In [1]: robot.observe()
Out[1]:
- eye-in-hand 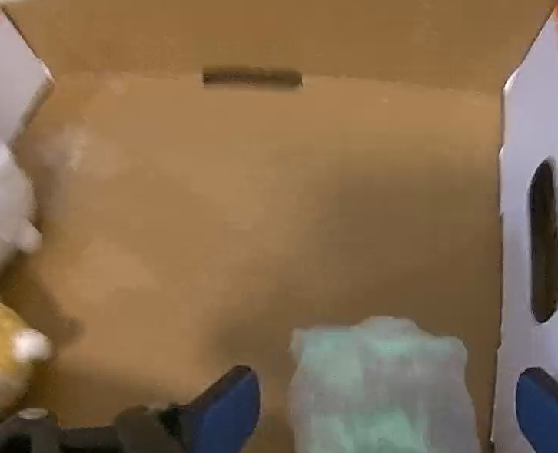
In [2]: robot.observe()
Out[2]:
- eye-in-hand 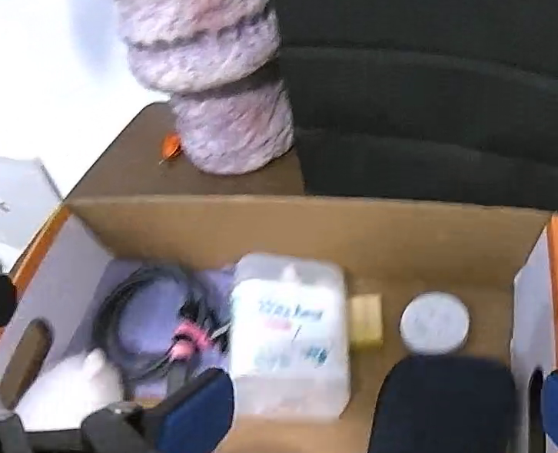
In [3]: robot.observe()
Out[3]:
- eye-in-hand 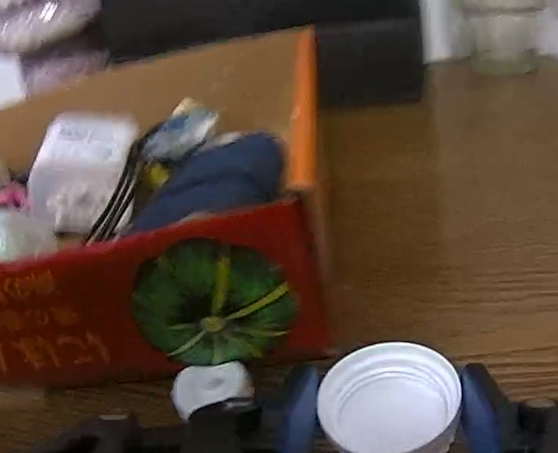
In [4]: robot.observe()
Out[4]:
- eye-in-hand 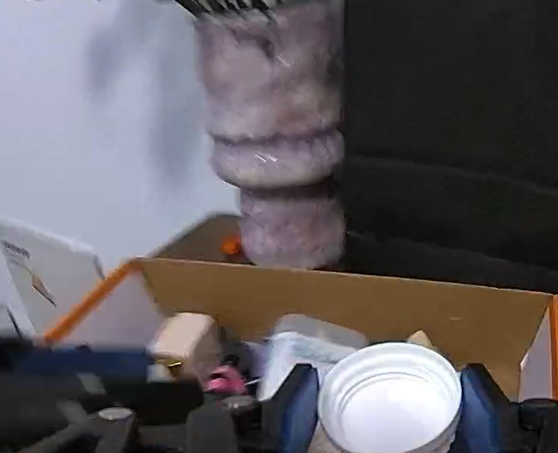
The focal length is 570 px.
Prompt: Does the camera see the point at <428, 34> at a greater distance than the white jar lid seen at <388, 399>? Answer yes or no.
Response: yes

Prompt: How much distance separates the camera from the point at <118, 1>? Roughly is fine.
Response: 68 centimetres

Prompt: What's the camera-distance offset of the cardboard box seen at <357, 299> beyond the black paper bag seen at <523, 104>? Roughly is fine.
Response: 5 centimetres

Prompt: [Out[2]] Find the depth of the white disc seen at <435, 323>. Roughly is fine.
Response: 33 centimetres

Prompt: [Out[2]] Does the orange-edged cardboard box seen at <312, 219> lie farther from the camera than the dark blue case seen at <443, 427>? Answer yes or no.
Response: yes

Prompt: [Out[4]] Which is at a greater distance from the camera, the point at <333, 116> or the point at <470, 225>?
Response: the point at <333, 116>

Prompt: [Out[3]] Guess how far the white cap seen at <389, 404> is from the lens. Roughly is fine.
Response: 12 centimetres

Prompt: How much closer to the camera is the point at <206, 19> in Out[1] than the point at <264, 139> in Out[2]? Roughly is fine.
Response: 16 centimetres

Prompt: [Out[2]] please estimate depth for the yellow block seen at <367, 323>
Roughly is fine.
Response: 34 centimetres

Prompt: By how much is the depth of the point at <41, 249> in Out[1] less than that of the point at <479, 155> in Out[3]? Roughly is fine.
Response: 5 centimetres

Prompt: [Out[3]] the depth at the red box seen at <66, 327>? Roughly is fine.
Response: 20 centimetres

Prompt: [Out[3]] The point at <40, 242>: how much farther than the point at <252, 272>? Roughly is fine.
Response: 7 centimetres

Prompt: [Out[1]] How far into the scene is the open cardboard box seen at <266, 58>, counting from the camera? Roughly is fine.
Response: 30 centimetres

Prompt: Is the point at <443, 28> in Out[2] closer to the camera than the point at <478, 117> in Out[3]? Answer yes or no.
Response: yes

